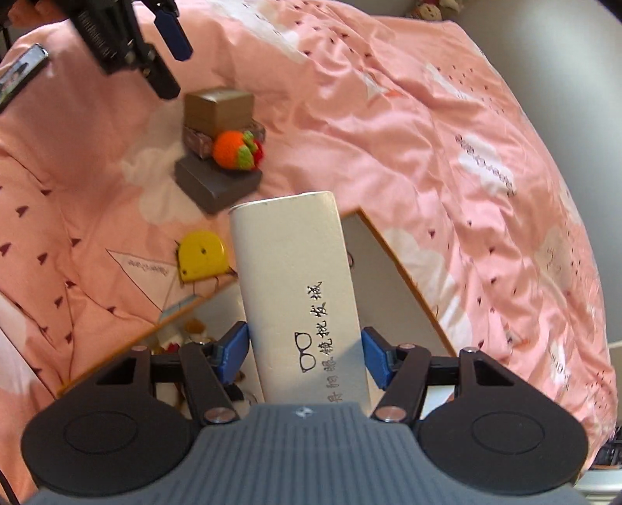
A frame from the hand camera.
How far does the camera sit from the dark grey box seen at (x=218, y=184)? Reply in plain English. 0.289 m.
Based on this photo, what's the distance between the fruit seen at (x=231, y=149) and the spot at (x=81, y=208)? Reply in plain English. Close to 0.180 m.
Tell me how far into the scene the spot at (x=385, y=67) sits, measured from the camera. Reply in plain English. Estimated at 0.490 m.
